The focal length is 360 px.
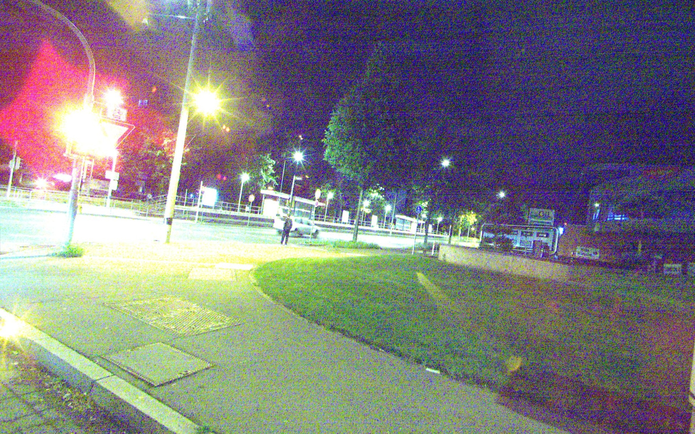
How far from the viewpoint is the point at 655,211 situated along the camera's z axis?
35.0 ft

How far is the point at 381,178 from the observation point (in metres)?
23.6

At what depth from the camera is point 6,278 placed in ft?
138

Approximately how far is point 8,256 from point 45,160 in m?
46.7

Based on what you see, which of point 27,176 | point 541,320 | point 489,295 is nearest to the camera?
point 541,320

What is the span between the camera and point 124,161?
4692cm

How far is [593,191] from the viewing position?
54.4 meters

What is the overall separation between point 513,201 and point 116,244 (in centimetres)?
6033

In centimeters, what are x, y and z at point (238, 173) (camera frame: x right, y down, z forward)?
(-1693, -778, 5436)

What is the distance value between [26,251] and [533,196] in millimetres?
85694

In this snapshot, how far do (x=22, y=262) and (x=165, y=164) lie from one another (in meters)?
43.3

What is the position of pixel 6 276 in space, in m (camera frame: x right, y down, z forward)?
(-39.90, 5.61, 41.61)

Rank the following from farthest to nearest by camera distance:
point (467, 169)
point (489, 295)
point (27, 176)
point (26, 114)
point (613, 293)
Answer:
point (27, 176) → point (26, 114) → point (467, 169) → point (613, 293) → point (489, 295)

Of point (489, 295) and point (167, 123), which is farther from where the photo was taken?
point (167, 123)

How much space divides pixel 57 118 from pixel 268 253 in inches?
1787

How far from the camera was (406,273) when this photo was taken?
23.7 feet

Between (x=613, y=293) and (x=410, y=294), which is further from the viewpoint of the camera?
(x=613, y=293)

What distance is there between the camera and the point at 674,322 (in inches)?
212

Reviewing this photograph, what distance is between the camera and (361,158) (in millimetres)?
23018

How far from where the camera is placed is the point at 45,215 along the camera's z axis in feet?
60.3

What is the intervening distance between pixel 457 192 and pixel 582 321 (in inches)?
1220

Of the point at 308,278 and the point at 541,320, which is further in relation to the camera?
the point at 308,278

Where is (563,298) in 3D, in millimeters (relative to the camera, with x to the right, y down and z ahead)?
(3553, 1154, 5936)
